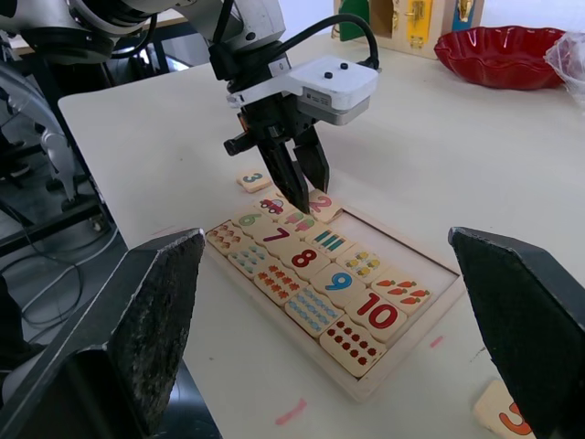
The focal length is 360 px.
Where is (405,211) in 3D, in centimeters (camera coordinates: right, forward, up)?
(10.2, 32.1, 0.6)

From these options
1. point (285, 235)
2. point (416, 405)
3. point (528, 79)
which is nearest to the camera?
point (416, 405)

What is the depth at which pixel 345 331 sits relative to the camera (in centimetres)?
22.9

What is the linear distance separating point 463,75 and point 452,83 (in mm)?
21

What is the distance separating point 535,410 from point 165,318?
7.6 centimetres

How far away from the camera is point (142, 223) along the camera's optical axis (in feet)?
1.136

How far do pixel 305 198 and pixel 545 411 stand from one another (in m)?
0.259

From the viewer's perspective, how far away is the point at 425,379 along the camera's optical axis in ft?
0.668

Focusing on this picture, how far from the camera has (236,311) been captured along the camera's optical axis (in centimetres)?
25.3

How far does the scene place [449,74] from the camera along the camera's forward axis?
23.36 inches

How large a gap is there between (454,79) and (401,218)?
0.381 m

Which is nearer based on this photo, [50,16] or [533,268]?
[533,268]

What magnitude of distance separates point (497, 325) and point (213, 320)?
20.3 cm

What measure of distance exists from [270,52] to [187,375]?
0.230 meters

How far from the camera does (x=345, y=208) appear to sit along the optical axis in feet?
1.086

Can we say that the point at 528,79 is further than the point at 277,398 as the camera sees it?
Yes

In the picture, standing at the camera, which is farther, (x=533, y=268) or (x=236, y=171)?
(x=236, y=171)

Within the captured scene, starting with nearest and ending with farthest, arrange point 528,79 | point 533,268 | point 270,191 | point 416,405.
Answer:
point 533,268 → point 416,405 → point 270,191 → point 528,79

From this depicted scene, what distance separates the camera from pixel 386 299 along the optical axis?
24.6 centimetres

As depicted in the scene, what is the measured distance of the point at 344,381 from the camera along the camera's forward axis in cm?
20.7

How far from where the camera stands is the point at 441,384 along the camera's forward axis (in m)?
0.200

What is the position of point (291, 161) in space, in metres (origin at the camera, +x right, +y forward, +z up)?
(-0.001, 0.301, 0.048)

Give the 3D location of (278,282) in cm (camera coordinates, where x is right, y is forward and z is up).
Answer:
(-1.0, 26.6, -4.8)
